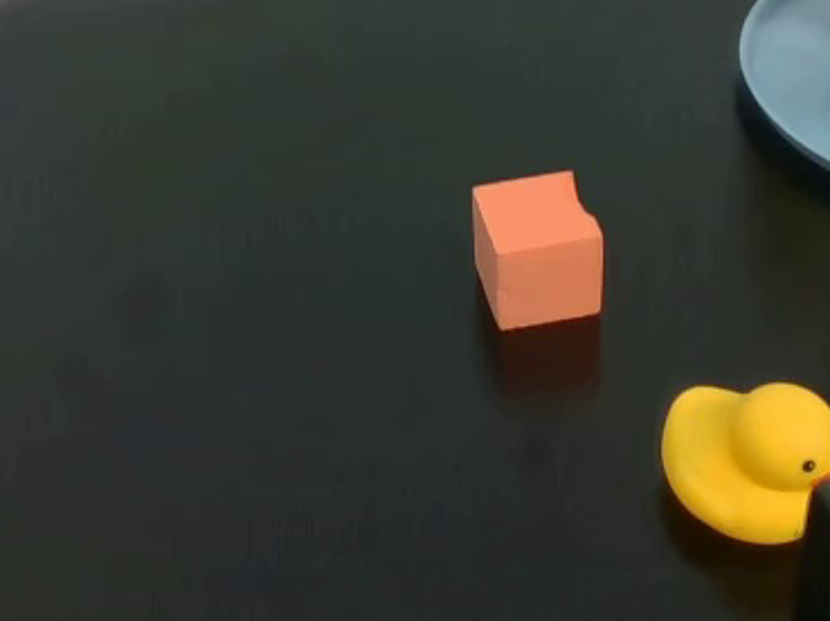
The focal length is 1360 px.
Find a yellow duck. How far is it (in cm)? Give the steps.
Location: (752, 460)
Endpoints: (751, 393), (760, 544)
Span in the image = √((760 - 751)² + (544 - 393)²) = 151 px
Actual span ≈ 4.1 cm
Depth = focal length · actual span / span in the image = 1360 · 4.1 / 151 = 36.9 cm
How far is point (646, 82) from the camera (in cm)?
56.6
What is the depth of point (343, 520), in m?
0.404
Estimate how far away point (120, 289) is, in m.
0.489
